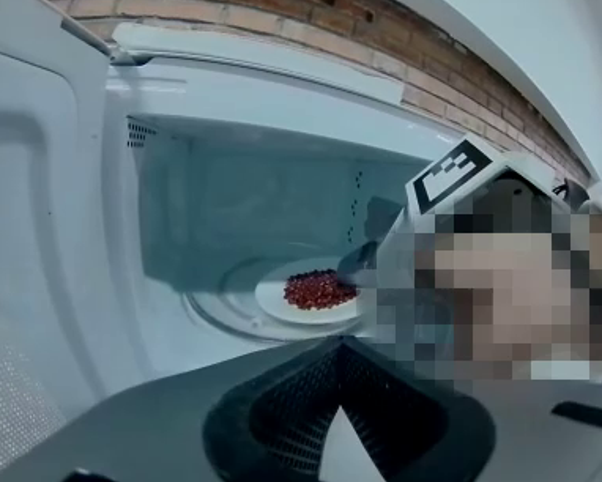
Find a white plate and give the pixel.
279,304

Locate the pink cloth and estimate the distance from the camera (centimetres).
I can't see the pink cloth here.

